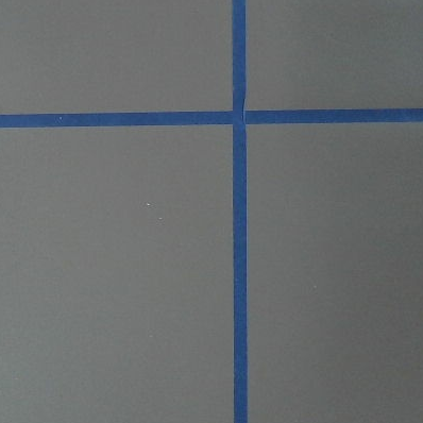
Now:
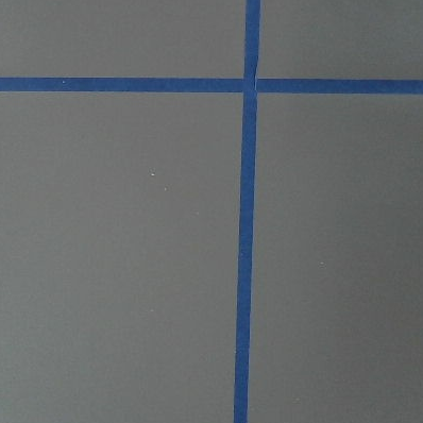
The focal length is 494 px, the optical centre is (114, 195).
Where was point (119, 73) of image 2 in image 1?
[113, 109]
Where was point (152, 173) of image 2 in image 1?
[147, 203]
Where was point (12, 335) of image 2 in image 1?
[14, 364]
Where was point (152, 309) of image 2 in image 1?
[151, 336]
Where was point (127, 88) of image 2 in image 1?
[121, 123]
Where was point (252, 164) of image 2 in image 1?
[243, 192]
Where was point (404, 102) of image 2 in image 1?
[387, 130]
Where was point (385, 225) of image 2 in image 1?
[374, 249]
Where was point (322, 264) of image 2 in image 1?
[315, 288]
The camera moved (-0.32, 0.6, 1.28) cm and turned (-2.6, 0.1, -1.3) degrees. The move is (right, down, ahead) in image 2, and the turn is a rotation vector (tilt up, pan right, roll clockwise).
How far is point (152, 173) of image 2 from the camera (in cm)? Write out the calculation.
Same point in image 1: (147, 203)
Lens distortion: small
With the camera's turn undone = (147, 203) rotated by (2.6, -0.1, 1.3) degrees = (146, 181)
Shift in y = 181 − 173 = 8 px, too small to triangulate
Depth by eye ≈ 35.7 cm
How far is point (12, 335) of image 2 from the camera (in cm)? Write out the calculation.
Same point in image 1: (14, 364)
Lens distortion: small
With the camera's turn undone = (14, 364) rotated by (2.6, -0.1, 1.3) degrees = (11, 337)
Shift in y = 337 − 335 = 2 px, too small to triangulate
Depth by eye ≈ 37.1 cm
